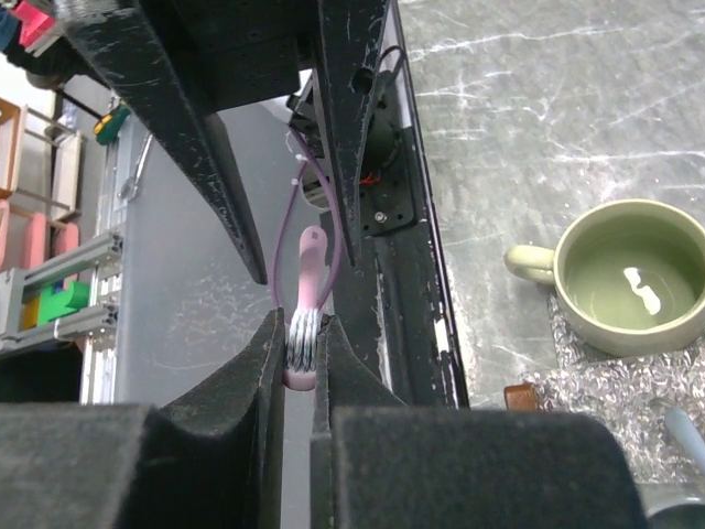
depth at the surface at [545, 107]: 18.4 in
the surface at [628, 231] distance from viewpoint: 14.4 in
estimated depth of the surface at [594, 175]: 16.9 in
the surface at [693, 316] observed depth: 11.6 in
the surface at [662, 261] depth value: 14.8 in
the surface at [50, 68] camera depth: 50.9 in
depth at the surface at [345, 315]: 20.1 in
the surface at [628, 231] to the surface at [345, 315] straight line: 10.6 in
